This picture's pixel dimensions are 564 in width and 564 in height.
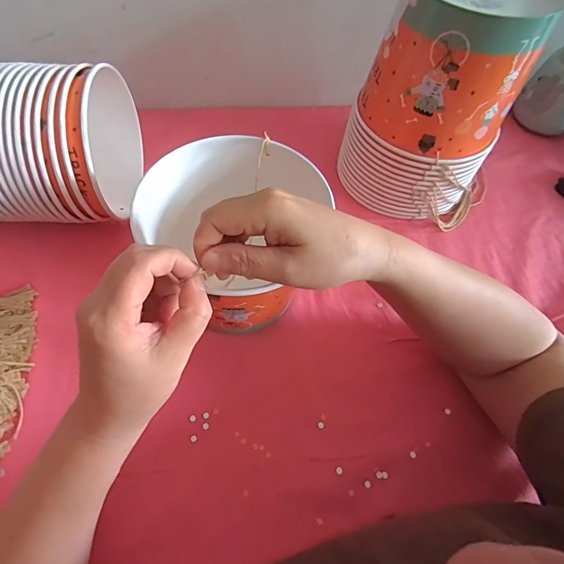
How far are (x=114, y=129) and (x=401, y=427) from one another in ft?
1.490

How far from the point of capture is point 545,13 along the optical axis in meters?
0.291

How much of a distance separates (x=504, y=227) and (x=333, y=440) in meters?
0.339

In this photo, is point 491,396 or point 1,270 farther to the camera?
point 1,270

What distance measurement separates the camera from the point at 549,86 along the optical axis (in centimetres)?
51.7

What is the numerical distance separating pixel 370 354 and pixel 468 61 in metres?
0.282

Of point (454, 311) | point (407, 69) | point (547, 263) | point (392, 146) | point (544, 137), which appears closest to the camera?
point (454, 311)

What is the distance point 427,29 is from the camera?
0.991 feet

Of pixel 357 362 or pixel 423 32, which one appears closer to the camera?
pixel 423 32

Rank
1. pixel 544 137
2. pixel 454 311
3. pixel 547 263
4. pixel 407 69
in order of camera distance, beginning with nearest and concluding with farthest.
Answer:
pixel 454 311, pixel 407 69, pixel 547 263, pixel 544 137

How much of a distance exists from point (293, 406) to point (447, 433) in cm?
14.1

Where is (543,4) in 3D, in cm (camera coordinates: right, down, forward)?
(21.8, -23.4, 30.0)

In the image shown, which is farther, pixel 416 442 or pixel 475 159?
pixel 475 159

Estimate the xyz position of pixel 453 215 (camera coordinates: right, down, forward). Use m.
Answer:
(0.217, -0.088, 0.481)

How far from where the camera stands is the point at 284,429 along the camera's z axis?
35.1 cm

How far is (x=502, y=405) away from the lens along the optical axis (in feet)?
1.133

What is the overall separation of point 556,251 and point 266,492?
430 millimetres

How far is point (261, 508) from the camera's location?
12.91 inches

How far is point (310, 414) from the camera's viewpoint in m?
0.360

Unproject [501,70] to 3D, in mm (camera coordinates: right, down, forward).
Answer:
(186, -183, 311)

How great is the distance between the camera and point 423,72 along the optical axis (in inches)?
12.72

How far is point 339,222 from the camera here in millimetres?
224

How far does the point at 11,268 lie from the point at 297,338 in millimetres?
330
